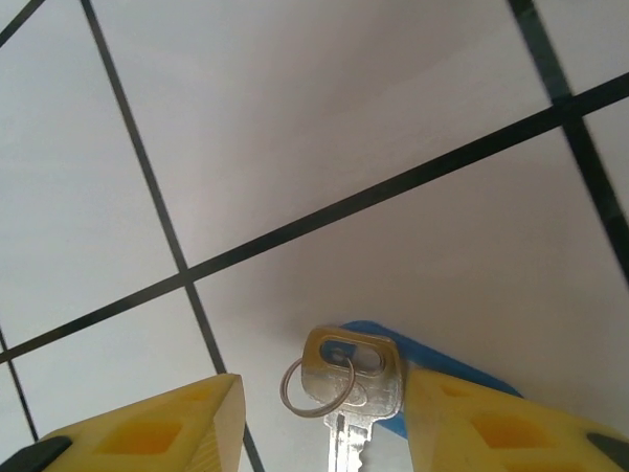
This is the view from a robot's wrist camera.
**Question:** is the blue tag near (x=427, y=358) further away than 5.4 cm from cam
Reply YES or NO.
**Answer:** YES

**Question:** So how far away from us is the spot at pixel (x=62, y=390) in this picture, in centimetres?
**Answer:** Roughly 14.9 cm from the viewpoint.

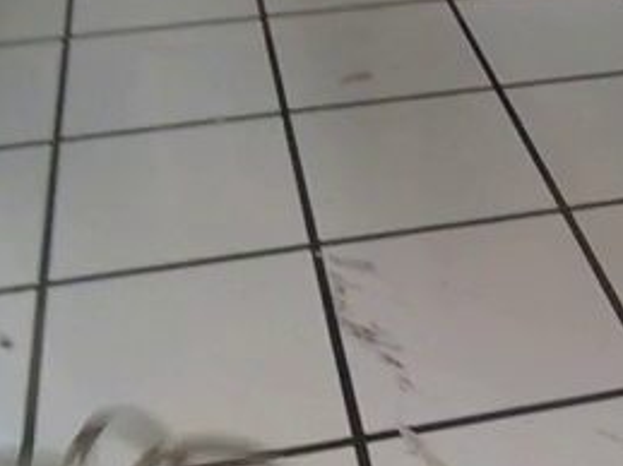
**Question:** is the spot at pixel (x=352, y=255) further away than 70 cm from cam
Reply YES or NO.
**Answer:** NO

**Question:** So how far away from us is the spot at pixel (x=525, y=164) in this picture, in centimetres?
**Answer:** Roughly 40.2 cm from the viewpoint.

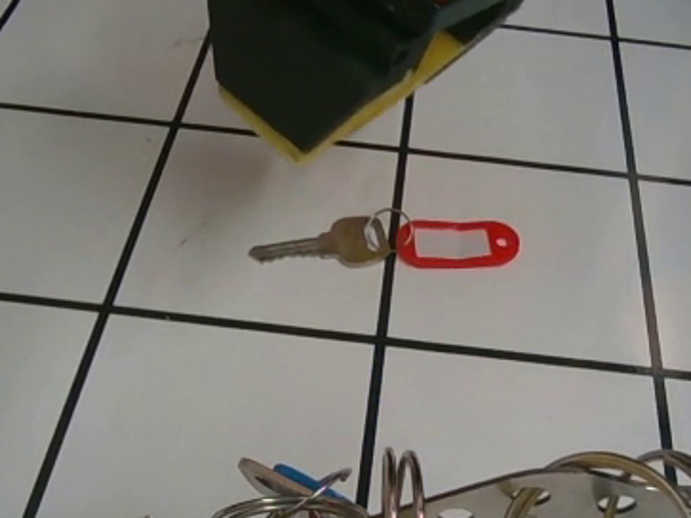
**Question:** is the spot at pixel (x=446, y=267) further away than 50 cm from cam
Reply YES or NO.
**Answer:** NO

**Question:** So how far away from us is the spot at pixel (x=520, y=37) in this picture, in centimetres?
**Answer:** Roughly 38.8 cm from the viewpoint.

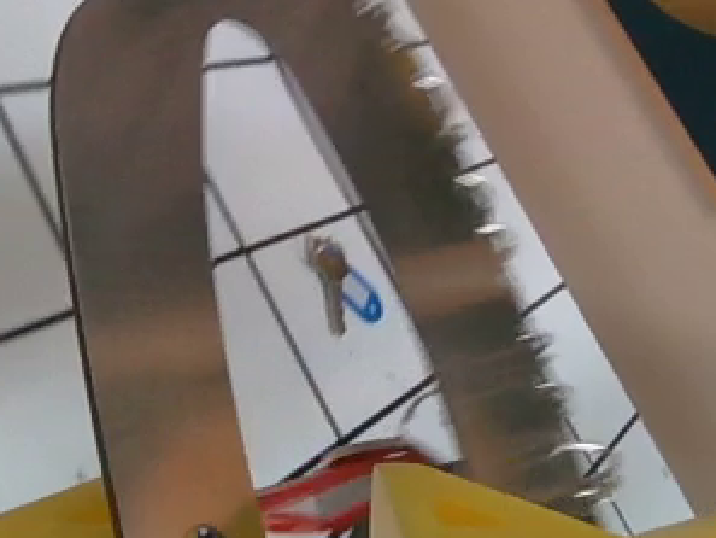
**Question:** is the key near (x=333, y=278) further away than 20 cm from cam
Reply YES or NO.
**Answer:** YES

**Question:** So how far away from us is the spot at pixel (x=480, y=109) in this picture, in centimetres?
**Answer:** Roughly 75.8 cm from the viewpoint.

